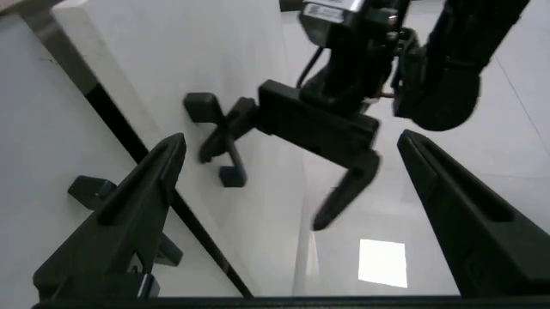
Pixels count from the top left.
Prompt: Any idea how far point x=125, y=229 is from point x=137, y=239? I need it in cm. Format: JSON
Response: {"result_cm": 0.6}

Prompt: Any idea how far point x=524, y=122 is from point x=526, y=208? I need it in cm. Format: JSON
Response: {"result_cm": 33.9}

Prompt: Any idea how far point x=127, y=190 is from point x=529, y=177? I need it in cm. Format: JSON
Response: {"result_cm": 106.2}

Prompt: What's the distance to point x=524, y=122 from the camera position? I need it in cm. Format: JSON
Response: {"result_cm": 91.8}

